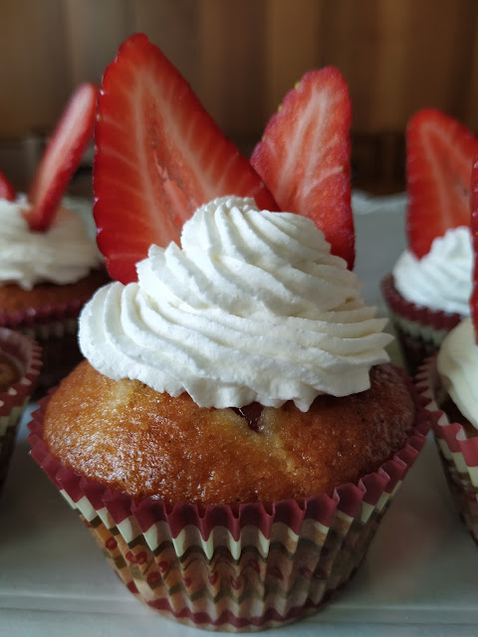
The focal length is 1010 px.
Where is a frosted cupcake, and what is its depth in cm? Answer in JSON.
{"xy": [225, 365], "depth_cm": 17.0}
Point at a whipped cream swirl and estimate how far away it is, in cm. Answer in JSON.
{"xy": [238, 316], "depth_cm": 17.7}
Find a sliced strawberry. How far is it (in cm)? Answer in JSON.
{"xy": [157, 157], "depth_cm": 19.7}
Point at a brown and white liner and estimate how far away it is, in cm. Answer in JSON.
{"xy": [235, 543], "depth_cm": 16.8}
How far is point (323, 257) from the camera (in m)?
0.19
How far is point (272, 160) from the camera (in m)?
0.20
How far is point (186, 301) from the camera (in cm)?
17.7
